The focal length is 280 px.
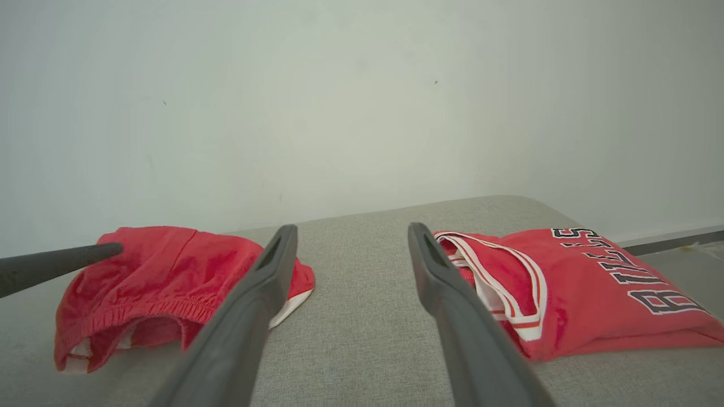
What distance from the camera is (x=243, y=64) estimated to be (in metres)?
0.546

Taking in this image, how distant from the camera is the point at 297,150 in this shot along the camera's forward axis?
620 millimetres

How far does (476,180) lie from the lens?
0.666 m

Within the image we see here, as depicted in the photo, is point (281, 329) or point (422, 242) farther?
point (281, 329)

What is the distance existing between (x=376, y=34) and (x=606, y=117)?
55.6 cm

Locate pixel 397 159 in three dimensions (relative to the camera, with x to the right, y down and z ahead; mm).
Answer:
(84, -148, 638)

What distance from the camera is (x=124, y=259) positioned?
0.260 meters

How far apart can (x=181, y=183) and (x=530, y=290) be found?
2.350 ft

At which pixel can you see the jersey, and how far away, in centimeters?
(576, 282), 23.9 centimeters

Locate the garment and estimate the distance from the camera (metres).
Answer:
(153, 282), 0.237 metres

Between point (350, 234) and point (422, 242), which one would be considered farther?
point (350, 234)

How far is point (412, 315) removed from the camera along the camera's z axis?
264mm

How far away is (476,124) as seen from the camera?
0.612 meters

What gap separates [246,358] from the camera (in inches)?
2.56

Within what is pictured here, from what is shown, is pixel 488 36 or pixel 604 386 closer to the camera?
pixel 604 386

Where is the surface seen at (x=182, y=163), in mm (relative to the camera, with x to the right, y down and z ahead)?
(-408, -136, 621)

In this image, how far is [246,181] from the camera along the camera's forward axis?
64.6cm

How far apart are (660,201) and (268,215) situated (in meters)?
1.030

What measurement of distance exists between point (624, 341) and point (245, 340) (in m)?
0.286
